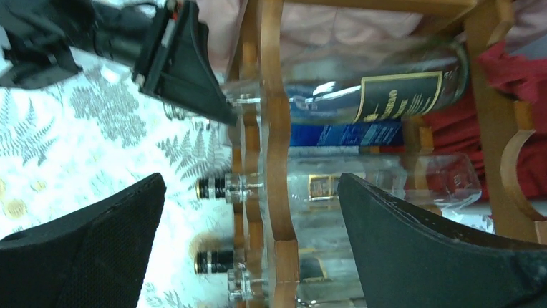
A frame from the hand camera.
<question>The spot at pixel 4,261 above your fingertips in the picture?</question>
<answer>no</answer>
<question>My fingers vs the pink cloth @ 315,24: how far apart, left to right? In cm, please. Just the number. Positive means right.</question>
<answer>7.3</answer>
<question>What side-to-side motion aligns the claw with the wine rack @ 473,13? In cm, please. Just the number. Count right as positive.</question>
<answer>20.7</answer>
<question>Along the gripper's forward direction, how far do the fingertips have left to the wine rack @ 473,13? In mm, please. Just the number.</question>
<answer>193</answer>
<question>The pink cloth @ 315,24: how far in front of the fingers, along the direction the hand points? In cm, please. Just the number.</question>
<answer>25.6</answer>
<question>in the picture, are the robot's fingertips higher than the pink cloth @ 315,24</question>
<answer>no</answer>
